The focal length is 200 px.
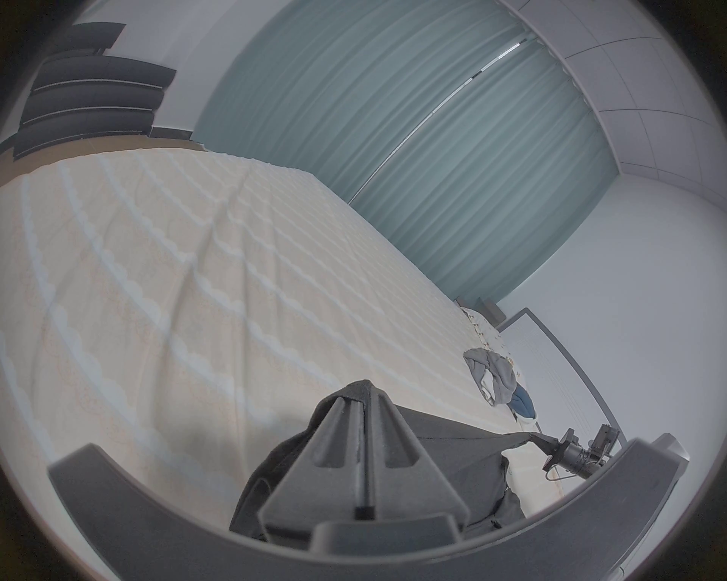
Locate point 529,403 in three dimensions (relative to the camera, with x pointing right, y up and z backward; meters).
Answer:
(0.747, -0.503, -0.628)

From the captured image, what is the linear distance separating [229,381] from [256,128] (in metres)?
1.84

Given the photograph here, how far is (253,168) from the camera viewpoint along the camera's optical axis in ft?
1.72

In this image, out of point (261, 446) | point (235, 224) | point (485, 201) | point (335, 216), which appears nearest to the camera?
point (261, 446)

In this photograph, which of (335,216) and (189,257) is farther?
(335,216)

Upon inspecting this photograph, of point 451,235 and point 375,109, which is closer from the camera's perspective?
point 375,109

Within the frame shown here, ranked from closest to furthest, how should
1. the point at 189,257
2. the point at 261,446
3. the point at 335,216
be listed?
the point at 261,446 → the point at 189,257 → the point at 335,216

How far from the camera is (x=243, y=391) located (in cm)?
14.9

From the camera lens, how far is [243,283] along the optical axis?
8.98 inches

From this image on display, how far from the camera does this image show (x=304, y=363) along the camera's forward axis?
0.724 ft

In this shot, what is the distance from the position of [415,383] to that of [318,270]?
0.29 metres

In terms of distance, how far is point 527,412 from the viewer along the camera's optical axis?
61.6 cm

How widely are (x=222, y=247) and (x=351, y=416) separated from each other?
0.28 metres

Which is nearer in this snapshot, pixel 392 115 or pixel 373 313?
pixel 373 313

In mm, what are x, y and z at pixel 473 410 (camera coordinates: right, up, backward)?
(298, -322, -432)

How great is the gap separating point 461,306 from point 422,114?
1621 millimetres

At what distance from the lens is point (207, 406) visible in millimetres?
118

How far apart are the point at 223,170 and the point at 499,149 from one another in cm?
177.8

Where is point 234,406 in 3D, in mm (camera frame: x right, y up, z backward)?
(-110, -100, -134)

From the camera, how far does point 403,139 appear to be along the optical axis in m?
1.17

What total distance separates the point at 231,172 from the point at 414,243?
1359mm

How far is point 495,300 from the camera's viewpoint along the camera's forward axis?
1756 mm

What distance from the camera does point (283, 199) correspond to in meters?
0.51
